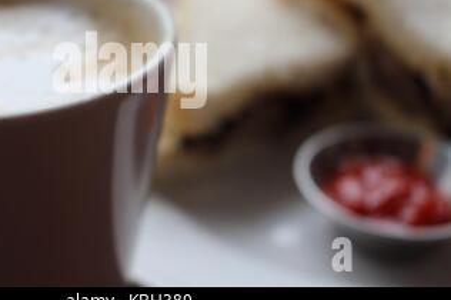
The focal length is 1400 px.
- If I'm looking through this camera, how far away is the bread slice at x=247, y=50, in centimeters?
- 72.8 cm
